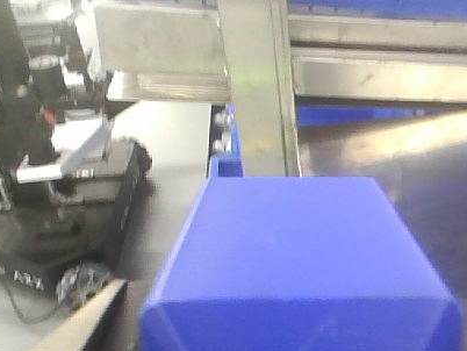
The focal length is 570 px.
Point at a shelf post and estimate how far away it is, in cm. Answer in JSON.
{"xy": [253, 70], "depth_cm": 55.8}
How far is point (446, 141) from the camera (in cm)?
55.8
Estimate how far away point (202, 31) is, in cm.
57.9
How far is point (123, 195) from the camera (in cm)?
157.2
